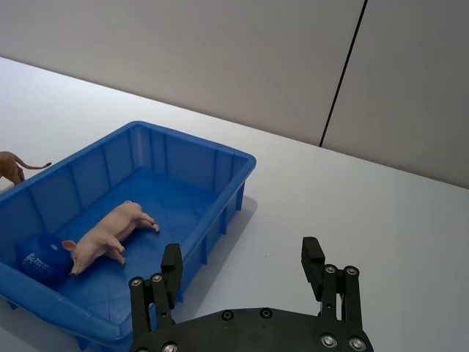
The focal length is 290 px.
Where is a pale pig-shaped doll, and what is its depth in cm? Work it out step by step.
Position in the image: (103, 240)
Opposite edges: (97, 223), (124, 265)
Size in the image = sqrt((124 - 97)^2 + (265 - 223)^2) = 50 px
True size: about 4.9 cm
Distance = focal length * true size / size in the image = 290 * 4.9 / 50 = 28.4 cm
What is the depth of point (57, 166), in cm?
29.0
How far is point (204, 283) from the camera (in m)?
0.281
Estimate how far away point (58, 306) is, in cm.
17.7
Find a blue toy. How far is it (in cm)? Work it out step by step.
Position in the image: (42, 259)
Opposite edges: (36, 235), (49, 280)
Size in the image = sqrt((49 - 36)^2 + (280 - 235)^2) = 47 px
True size: about 4.2 cm
Distance = focal length * true size / size in the image = 290 * 4.2 / 47 = 25.9 cm
